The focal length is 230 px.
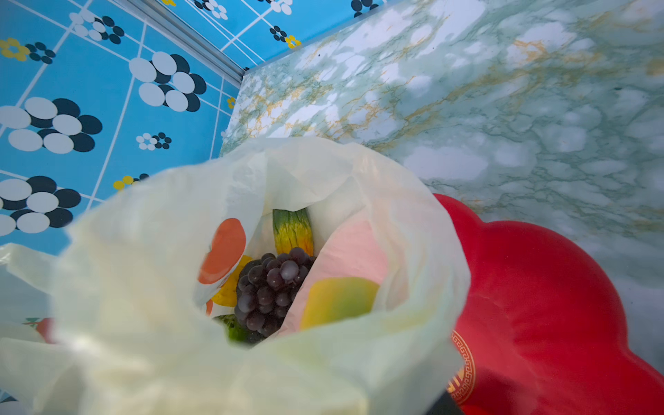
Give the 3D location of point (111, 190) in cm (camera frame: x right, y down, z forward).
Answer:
(-51.4, -2.3, 49.6)

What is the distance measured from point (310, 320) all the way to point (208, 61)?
755 millimetres

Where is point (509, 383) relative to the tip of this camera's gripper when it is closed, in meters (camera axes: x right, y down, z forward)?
(0.120, 0.078, 0.079)

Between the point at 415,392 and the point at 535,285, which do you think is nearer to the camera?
the point at 415,392

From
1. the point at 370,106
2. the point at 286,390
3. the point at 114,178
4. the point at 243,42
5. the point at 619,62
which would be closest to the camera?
the point at 286,390

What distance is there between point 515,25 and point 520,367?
0.300 meters

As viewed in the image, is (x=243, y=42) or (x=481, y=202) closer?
(x=481, y=202)

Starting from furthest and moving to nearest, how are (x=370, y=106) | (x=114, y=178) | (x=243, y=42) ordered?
1. (x=243, y=42)
2. (x=114, y=178)
3. (x=370, y=106)

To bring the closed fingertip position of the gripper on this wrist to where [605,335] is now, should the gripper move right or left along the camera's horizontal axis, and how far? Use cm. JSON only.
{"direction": "right", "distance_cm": 14.1}

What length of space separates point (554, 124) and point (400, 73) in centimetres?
18.5

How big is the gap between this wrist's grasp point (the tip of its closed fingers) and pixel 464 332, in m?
0.153

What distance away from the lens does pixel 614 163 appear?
17.3 cm

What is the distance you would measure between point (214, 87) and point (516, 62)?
2.297 feet

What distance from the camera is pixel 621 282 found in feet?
0.513

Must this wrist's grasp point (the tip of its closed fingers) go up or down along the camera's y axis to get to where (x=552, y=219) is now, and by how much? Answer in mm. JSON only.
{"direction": "up", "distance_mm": 37}

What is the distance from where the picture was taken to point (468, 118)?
245 millimetres

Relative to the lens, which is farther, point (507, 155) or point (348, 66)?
point (348, 66)

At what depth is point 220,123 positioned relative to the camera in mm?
660

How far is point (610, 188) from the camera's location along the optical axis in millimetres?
171

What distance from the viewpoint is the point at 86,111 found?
0.462 m

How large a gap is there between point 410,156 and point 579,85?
0.497 ft

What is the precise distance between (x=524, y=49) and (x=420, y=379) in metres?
0.293

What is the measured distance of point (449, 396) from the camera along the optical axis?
0.198 feet

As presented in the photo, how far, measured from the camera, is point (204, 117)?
0.628 metres

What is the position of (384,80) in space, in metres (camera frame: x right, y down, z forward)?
(0.047, -0.160, 0.326)

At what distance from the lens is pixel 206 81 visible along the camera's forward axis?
0.625 m

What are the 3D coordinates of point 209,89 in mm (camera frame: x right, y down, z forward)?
(-387, -286, 630)
